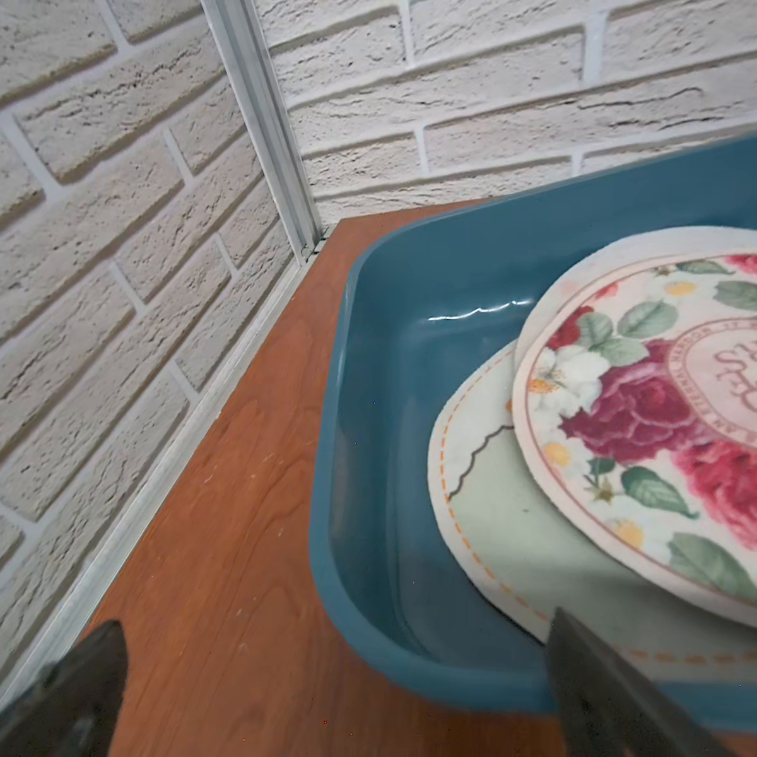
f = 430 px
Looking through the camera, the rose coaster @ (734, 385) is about 17.9 cm away.
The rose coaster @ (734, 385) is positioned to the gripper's right.
